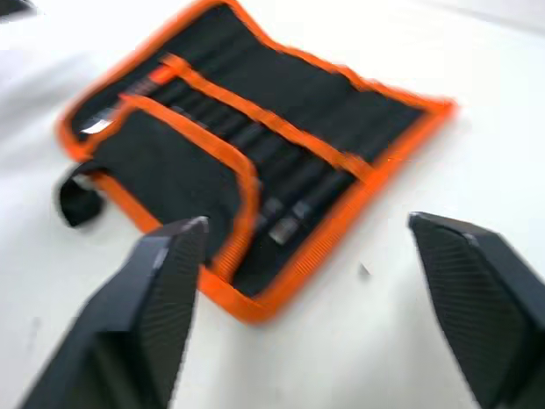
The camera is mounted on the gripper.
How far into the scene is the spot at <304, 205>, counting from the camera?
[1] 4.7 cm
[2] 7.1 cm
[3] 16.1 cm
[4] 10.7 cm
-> [3]
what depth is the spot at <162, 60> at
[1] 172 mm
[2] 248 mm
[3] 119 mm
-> [2]
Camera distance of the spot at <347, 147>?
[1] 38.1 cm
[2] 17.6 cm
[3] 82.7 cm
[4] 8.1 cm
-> [2]
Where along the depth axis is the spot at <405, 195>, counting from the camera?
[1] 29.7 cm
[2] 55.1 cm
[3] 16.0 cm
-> [3]
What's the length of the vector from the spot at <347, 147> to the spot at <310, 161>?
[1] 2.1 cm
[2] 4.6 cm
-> [1]
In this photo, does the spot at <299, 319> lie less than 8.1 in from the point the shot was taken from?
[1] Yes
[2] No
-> [1]
